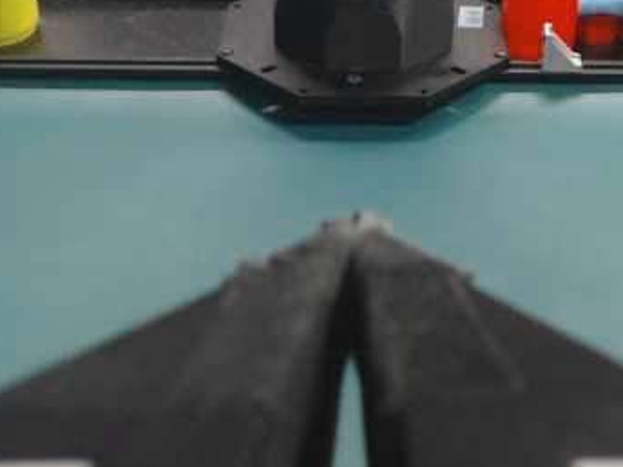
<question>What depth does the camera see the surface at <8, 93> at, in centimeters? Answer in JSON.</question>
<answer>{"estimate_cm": 79.5}</answer>
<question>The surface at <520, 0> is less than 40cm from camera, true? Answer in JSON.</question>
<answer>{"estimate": false}</answer>
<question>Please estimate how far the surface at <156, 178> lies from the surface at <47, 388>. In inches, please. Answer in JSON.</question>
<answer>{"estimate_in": 25.2}</answer>
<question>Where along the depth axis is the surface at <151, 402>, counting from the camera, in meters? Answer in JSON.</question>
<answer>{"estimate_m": 0.071}</answer>
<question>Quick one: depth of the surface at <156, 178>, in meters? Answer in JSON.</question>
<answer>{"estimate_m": 0.707}</answer>
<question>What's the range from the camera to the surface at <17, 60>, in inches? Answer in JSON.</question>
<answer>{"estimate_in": 32.2}</answer>
